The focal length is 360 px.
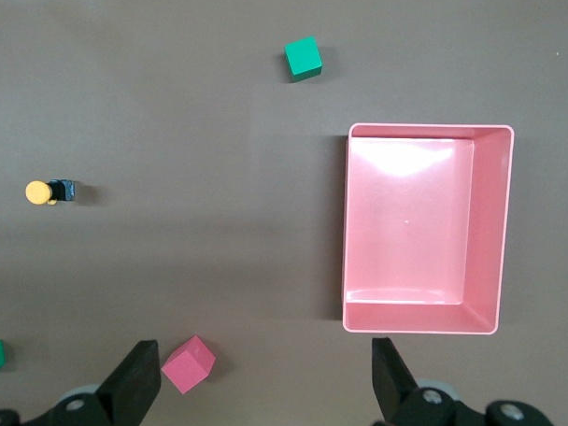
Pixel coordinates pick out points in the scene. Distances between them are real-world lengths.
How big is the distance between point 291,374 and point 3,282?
57.2 cm

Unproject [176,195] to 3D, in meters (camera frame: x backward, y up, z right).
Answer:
(-0.653, 0.031, -0.194)

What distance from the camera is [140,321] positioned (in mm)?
684

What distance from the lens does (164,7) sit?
61.4 cm

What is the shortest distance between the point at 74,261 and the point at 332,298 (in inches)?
19.05

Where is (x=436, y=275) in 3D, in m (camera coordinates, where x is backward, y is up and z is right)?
(-0.649, -0.113, 0.277)

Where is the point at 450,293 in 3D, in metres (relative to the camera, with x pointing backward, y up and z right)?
(-0.652, -0.148, 0.305)

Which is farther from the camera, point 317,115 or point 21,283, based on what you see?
point 21,283

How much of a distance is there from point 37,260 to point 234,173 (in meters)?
0.41

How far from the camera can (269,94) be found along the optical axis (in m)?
0.62

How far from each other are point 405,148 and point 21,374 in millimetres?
844

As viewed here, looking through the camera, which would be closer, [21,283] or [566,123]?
[566,123]

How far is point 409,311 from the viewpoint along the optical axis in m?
0.63

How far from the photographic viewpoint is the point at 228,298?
671 millimetres

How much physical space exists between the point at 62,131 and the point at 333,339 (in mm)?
622

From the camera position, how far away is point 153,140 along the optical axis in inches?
25.31

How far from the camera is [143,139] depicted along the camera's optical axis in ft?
2.11

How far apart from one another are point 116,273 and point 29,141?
282 mm

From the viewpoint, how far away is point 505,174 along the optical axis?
21.60 inches

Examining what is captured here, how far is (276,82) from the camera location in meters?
0.62

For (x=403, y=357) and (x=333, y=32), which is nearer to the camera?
(x=333, y=32)
